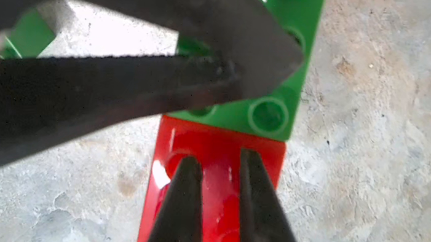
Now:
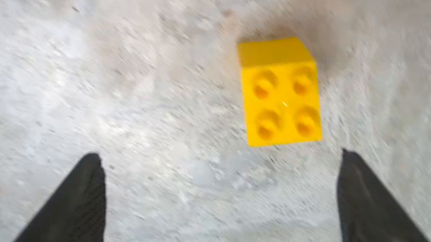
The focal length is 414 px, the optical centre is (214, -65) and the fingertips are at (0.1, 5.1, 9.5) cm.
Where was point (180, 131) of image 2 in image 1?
out of view
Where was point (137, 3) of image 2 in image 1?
[388, 159]
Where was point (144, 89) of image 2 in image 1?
[359, 233]
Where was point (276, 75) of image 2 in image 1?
out of view
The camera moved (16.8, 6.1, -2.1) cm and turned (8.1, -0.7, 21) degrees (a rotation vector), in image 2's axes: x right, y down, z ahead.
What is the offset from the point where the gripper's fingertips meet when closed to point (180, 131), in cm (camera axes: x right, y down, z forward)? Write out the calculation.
In image 1: out of view, so can't triangulate
Depth ≈ 21.6 cm
Right of the camera ≈ -1.8 cm
Down from the camera ≈ 9.5 cm
From the fingertips = (right, down, depth) - fingertips = (-1.8, 9.5, 21.6) - (0.1, 5.1, 9.5) = (-1.9, 4.4, 12.1) cm
If I closed now, would that point be between the fingertips? no
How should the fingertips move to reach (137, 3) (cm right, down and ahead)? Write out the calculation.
In image 1: (388, 159)
Lens distortion: small
Without the rotation = (388, 159) rotated by (-8.1, 0.7, -21) degrees = (494, 153)
Shift in x = 494 - 137 = 357 px
Pixels from centre = 494 - 214 = 280 px
Depth = (focal length × move right - pixels from centre × move ahead) / shift = (414 × 16.8 - 280 × (-2.1)) / 357 = (6955.2 - (-588)) / 357 = 7543.2 / 357 = 21.1 cm
Right of the camera ≈ -3.9 cm
Down from the camera ≈ 3.2 cm
From the fingertips = (right, down, depth) - fingertips = (-3.9, 3.2, 21.1) - (0.1, 5.1, 9.5) = (-4.0, -1.9, 11.6) cm
If I closed now, would that point be between the fingertips? no
